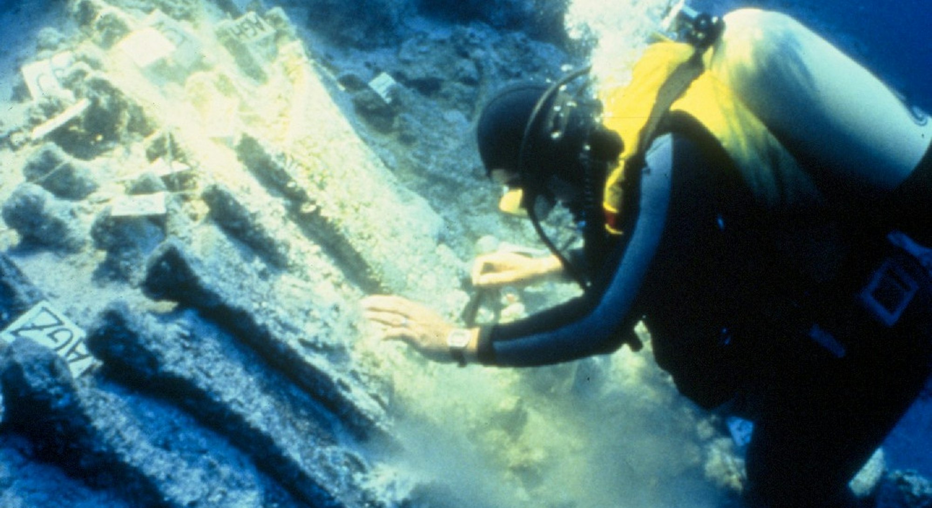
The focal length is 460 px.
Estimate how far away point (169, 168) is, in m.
3.30
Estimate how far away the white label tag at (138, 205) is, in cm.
290.8
